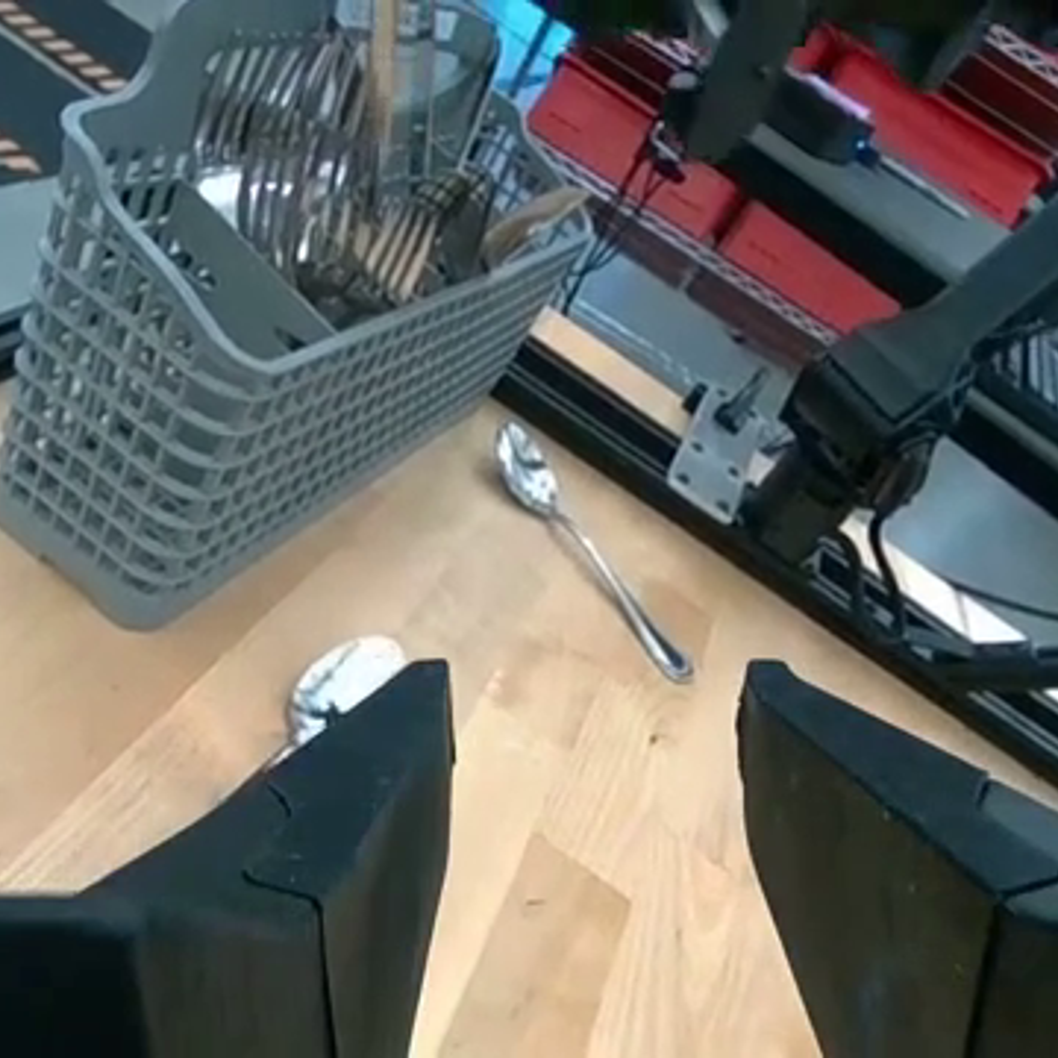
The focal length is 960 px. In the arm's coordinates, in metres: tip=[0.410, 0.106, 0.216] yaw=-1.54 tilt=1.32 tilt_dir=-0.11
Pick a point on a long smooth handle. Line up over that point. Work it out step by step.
Long smooth handle: at (671, 662)
Spot straight below the gripper: below the picture
Gap right in the picture ≈ 0.192 m
Gap up in the picture ≈ 0.289 m
Picture right, in the arm's axes = (cos(yaw), sin(yaw)) = (cos(-1.54), sin(-1.54)) = (0.031, -1.000)
Picture up, in the arm's axes = (-sin(yaw), cos(yaw)) = (1.000, 0.031)
Move = gap right · picture right + gap up · picture up = 0.192 · (0.031, -1.000) + 0.289 · (1.000, 0.031) = (0.295, -0.183) m
Target = tip + move = (0.410, 0.106) + (0.295, -0.183) = (0.705, -0.077) m
Distance to move = √(0.295² + (-0.183)²) = 0.347 m
Lined up to begin with (within 0.02 m)? 0.347 ≥ 0.02, so no
